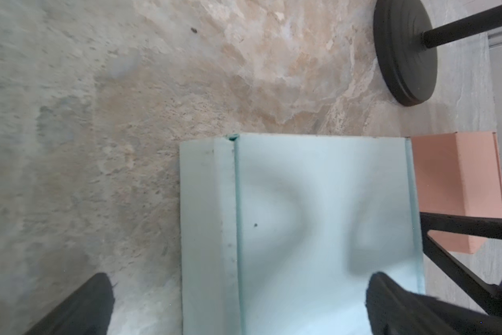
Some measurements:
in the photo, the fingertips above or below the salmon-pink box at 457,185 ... below
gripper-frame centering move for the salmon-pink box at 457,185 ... 0.201 metres to the right, 0.060 metres down
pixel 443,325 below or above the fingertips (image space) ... below
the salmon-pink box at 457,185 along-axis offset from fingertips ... 0.132 metres
